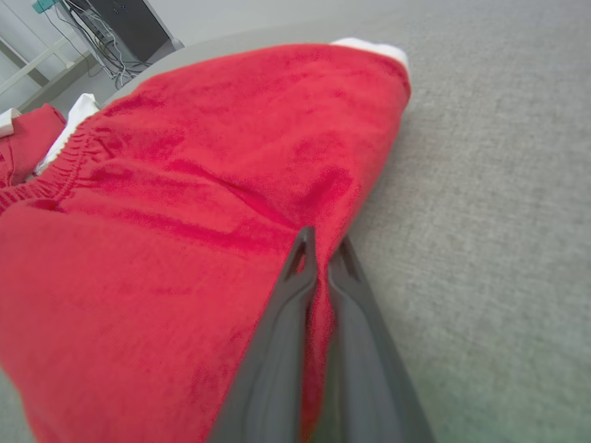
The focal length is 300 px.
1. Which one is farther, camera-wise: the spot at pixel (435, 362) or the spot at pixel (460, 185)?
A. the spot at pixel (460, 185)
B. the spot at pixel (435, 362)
A.
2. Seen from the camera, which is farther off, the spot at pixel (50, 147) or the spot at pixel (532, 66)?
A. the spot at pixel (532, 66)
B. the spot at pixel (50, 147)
B.
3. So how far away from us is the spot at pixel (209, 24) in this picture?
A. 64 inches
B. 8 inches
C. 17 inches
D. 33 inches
D.
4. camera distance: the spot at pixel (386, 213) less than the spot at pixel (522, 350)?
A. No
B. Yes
A.
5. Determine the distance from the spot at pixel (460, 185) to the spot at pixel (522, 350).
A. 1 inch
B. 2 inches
B.
